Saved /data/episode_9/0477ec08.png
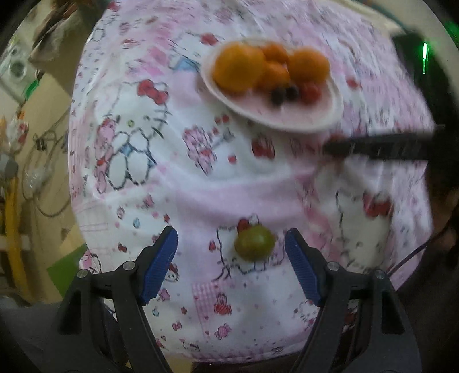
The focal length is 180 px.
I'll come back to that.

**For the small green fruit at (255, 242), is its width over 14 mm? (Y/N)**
Y

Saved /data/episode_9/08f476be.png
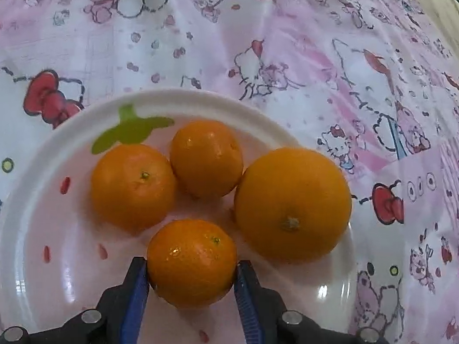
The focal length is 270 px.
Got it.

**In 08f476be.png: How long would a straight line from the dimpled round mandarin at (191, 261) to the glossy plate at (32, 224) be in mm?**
82

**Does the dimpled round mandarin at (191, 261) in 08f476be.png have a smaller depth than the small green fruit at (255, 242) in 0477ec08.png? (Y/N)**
Y

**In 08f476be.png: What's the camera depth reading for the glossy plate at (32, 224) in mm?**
118

